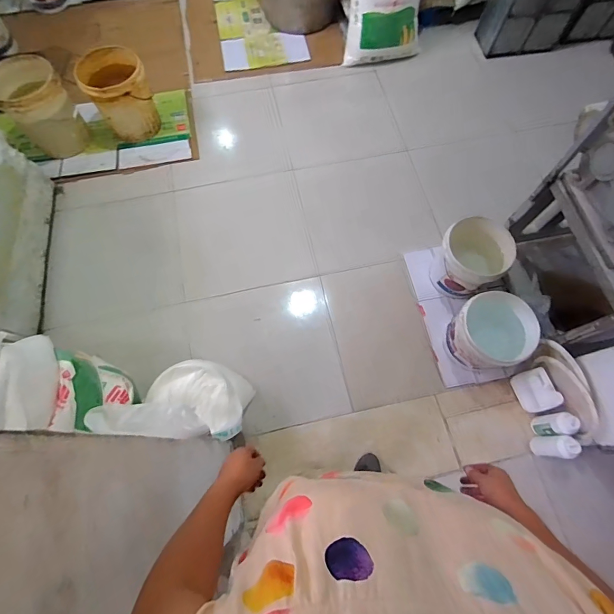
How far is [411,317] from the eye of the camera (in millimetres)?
1573

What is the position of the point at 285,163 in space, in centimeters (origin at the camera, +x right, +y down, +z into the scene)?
(-11.2, -73.5, 184.2)

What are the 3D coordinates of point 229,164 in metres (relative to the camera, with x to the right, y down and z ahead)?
(-0.396, -0.723, 1.832)

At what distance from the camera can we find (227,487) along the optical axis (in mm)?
564

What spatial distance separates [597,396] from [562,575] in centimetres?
122.8

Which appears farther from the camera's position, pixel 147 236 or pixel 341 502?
pixel 147 236

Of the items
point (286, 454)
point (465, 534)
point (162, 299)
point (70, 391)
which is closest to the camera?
point (465, 534)

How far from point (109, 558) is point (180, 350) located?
1127 millimetres

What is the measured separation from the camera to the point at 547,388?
133.4 cm

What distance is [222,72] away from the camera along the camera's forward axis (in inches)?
81.13

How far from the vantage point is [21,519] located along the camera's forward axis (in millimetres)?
335

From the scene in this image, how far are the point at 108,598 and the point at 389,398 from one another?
1.172 meters

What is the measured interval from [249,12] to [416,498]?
266.7 cm

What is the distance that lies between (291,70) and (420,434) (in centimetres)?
207.9

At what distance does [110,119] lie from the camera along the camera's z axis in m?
1.718

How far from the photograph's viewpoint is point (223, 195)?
69.95 inches

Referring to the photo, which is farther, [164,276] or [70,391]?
[164,276]

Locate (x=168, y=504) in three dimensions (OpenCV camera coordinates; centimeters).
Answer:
(-25.6, 36.6, 66.7)

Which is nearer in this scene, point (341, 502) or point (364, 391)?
point (341, 502)

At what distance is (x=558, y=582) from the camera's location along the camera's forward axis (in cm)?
26.4

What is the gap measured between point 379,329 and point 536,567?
1305 mm

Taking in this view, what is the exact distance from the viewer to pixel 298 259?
5.409 ft

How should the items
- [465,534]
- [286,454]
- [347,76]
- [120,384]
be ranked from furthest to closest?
[347,76] → [286,454] → [120,384] → [465,534]
